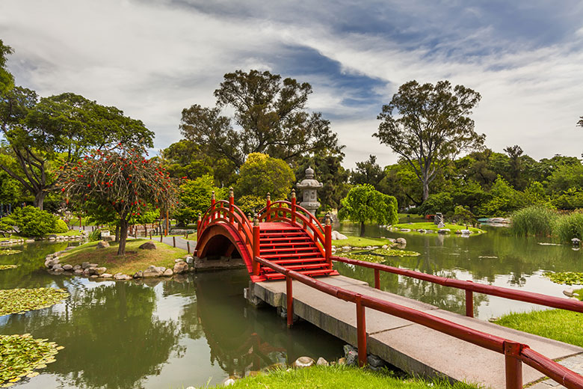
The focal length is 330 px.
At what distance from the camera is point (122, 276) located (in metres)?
11.7

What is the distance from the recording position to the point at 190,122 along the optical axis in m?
33.8

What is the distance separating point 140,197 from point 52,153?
21161 millimetres

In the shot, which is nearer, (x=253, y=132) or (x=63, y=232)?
(x=63, y=232)

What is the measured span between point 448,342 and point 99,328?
23.0ft

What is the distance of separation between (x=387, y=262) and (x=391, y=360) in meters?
10.2

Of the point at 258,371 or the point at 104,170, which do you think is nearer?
the point at 258,371

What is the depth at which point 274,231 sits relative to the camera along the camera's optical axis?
9.69 m

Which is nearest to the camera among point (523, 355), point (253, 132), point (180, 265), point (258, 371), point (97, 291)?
point (523, 355)

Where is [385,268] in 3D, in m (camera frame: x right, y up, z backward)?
(1.85, -1.47, -6.56)

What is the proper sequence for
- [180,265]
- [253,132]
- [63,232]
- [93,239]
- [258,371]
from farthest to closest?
[253,132]
[63,232]
[93,239]
[180,265]
[258,371]

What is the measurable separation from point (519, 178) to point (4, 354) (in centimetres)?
4845

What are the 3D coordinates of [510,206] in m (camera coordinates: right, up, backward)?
(21.63, -1.22, -32.81)

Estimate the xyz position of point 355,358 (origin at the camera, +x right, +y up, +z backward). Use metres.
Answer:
(0.86, -2.20, -4.47)

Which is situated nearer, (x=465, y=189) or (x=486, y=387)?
(x=486, y=387)

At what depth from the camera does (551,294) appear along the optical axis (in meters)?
8.62

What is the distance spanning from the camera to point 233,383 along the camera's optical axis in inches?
165

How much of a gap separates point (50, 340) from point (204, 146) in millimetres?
28486

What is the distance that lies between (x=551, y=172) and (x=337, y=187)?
25.1m

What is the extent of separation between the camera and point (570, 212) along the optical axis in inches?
1029

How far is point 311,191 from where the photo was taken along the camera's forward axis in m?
13.5

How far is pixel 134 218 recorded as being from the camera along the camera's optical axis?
14.2m

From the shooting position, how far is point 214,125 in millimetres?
33500
